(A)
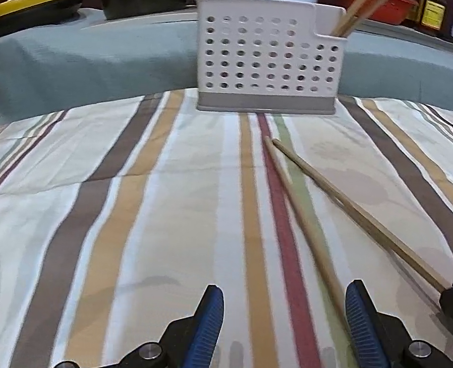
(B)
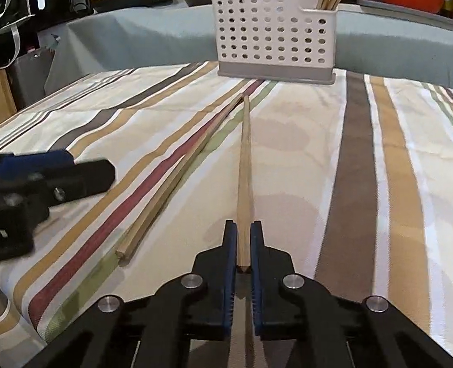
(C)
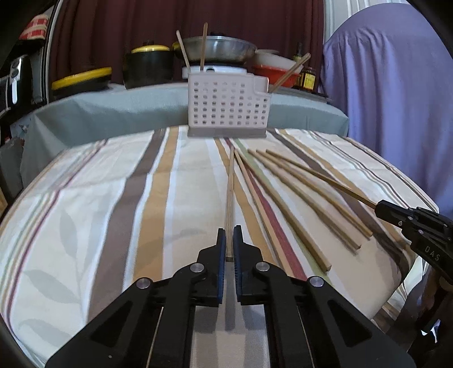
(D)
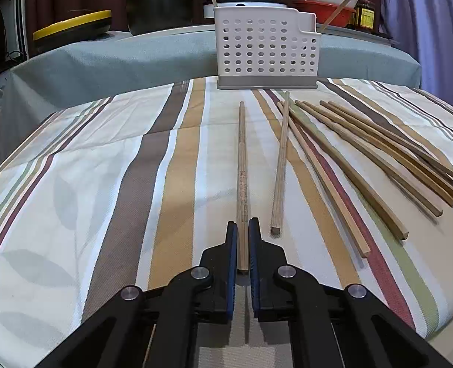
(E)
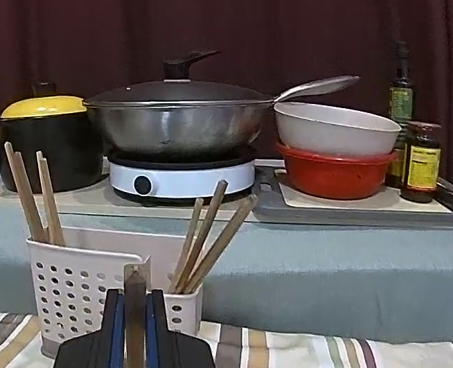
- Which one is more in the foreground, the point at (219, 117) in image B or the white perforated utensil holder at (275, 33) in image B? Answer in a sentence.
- Pretty sure it's the point at (219, 117) in image B.
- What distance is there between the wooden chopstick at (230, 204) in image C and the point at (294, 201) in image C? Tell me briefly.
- Approximately 78 mm.
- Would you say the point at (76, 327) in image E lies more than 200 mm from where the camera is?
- yes
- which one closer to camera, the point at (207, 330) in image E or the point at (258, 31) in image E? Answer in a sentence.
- The point at (207, 330) in image E sits closer.
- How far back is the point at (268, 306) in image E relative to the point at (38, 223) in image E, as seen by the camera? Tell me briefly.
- Around 135 mm deeper.
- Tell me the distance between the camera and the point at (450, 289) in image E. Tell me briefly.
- Estimated at 538 mm.
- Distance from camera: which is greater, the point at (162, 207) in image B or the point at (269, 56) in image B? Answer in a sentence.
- The point at (269, 56) in image B is farther.
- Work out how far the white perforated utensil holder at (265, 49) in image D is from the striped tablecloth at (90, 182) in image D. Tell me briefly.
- Estimated: 320 mm.
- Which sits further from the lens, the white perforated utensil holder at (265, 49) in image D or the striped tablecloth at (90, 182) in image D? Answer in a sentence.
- The white perforated utensil holder sits farther back.
